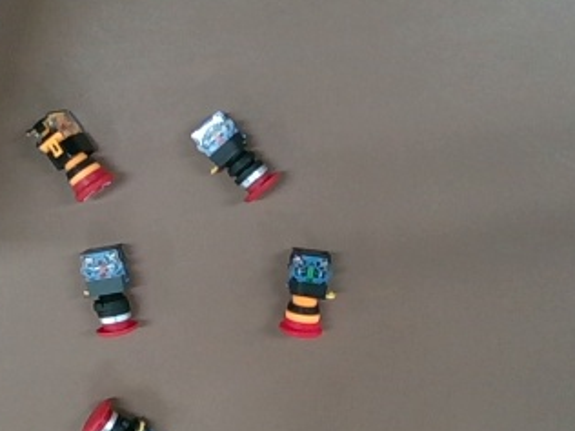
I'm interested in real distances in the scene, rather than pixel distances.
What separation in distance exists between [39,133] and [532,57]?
0.431 metres

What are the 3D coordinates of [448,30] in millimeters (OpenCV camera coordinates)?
(137, -160, 619)

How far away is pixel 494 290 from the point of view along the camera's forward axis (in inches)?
26.01

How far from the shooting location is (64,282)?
0.639 m

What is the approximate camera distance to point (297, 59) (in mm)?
617

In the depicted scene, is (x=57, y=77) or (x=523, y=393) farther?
(x=523, y=393)

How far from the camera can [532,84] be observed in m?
0.630

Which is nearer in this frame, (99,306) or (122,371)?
(99,306)

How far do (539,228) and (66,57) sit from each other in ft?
1.472

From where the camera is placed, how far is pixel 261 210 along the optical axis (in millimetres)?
637

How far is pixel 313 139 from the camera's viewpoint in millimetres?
629

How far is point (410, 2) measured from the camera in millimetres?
614

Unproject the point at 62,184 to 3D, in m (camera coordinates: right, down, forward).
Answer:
(-0.203, -0.028, 0.624)

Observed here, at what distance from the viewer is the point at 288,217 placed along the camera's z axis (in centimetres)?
64.0

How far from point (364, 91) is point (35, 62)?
0.949ft

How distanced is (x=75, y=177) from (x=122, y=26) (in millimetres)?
137

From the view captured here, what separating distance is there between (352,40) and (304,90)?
58mm

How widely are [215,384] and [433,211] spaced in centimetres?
25.9

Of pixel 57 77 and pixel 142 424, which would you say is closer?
pixel 57 77

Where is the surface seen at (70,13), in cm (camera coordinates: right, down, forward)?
(-18.8, -17.5, 60.0)

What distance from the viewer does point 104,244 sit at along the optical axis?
0.635 m
